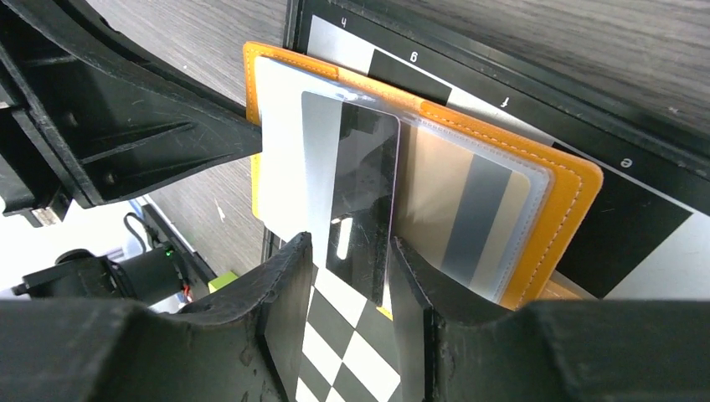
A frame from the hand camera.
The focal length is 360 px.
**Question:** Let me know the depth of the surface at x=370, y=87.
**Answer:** 5.4 inches

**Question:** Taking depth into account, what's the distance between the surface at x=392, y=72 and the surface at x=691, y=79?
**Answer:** 3.3 inches

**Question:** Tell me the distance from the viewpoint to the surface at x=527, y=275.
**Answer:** 4.4 inches

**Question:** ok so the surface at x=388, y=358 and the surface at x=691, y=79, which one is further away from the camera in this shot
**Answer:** the surface at x=388, y=358

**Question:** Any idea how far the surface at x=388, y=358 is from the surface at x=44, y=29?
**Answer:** 7.8 inches

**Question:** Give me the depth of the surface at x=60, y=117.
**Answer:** 5.5 inches

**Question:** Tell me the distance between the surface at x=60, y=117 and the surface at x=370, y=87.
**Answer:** 4.7 inches

